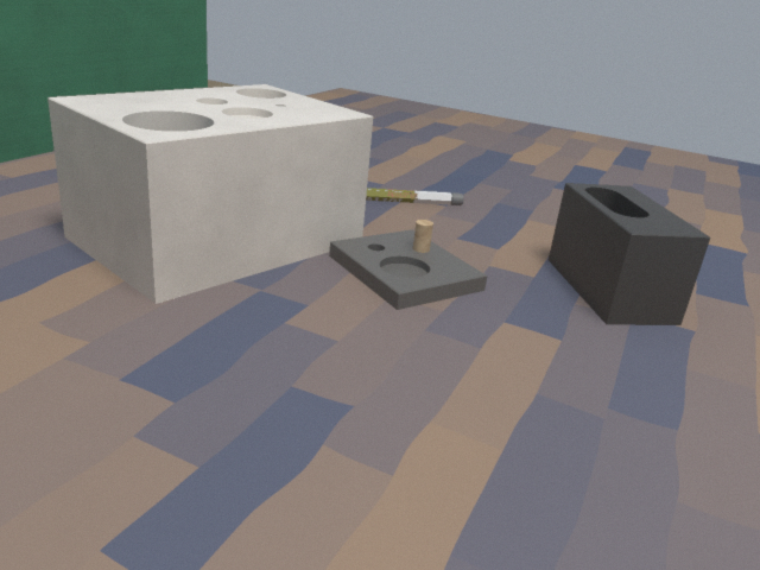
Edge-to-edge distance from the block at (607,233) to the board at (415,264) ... 5.0 cm
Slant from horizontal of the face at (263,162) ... 90°
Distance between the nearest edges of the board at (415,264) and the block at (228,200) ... 0.4 cm
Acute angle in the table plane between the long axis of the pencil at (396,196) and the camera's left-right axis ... 6°
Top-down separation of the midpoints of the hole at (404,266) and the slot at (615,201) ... 10.5 cm
